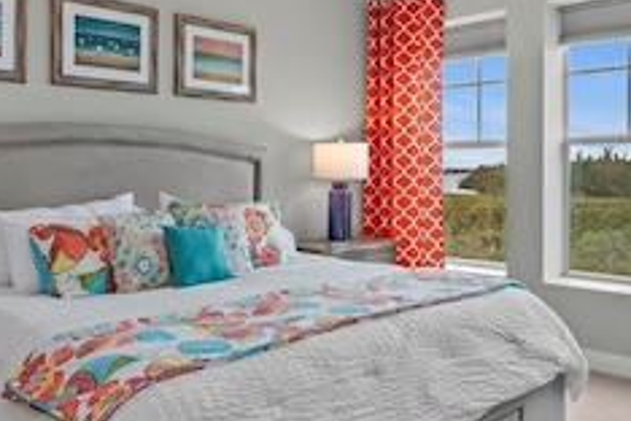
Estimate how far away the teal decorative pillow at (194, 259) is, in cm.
320.2
